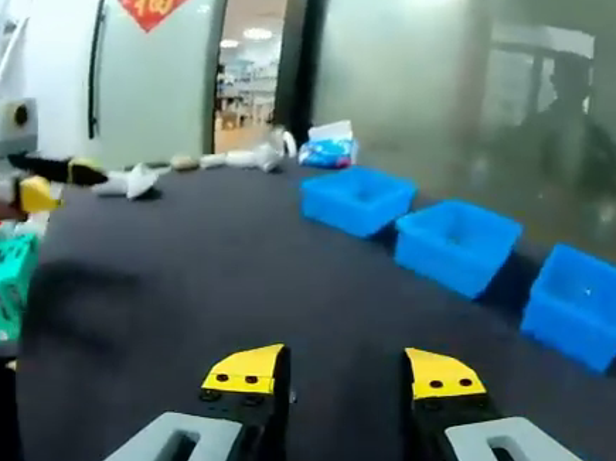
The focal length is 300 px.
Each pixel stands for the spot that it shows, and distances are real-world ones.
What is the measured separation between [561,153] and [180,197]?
646mm

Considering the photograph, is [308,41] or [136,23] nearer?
[308,41]

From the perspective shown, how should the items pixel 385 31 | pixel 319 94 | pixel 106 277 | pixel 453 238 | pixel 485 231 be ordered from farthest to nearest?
1. pixel 319 94
2. pixel 385 31
3. pixel 453 238
4. pixel 485 231
5. pixel 106 277

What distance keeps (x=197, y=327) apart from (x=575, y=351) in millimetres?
337

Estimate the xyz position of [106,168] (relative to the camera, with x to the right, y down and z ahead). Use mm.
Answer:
(-1177, -322, 1424)

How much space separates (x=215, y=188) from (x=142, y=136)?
1.305 meters

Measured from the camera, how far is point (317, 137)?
0.714 meters

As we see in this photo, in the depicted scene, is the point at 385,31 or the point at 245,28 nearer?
the point at 385,31

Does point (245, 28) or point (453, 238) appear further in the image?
point (245, 28)

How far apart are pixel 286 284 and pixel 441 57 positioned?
0.534 m

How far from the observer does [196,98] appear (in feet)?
4.983

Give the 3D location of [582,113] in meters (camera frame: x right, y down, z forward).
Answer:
(0.432, -0.181, 0.297)

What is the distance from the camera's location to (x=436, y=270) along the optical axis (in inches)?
11.75

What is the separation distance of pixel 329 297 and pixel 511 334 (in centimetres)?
18.0

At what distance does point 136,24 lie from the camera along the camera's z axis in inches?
45.06

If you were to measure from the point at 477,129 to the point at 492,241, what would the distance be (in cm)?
24.0

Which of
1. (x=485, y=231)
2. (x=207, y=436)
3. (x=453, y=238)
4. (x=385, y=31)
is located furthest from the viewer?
(x=385, y=31)

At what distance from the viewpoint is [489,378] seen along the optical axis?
0.181 metres

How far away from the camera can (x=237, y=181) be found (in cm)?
56.4

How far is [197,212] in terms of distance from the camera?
1.389 feet

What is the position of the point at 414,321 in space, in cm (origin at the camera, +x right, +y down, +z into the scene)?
(9.3, 8.3, 24.8)

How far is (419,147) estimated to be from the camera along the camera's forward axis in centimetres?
59.7

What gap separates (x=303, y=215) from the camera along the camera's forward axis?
442mm
